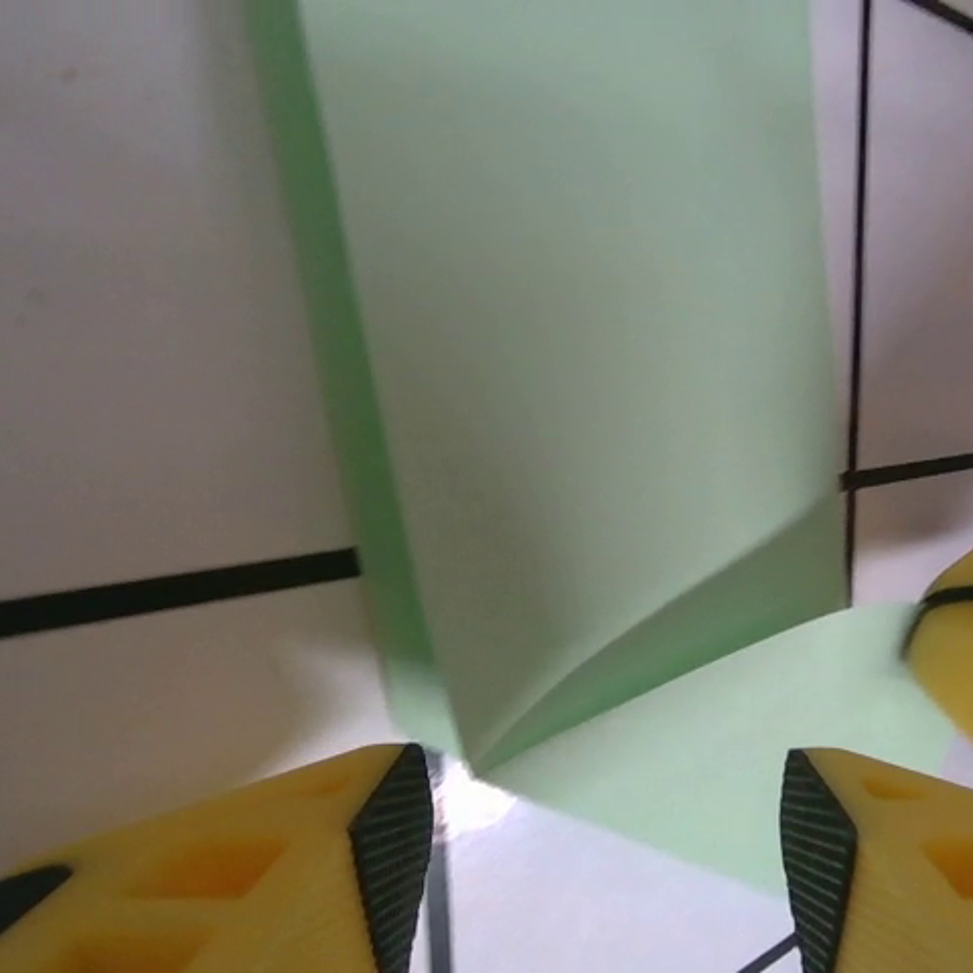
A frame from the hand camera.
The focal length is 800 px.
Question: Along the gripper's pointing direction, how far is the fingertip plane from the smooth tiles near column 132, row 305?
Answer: The smooth tiles near column 132, row 305: 1.5 centimeters.

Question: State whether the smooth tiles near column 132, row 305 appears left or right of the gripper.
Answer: That's left.

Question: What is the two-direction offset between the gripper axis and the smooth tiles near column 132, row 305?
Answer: Move 5.0 centimeters to the left and 5.3 centimeters up.

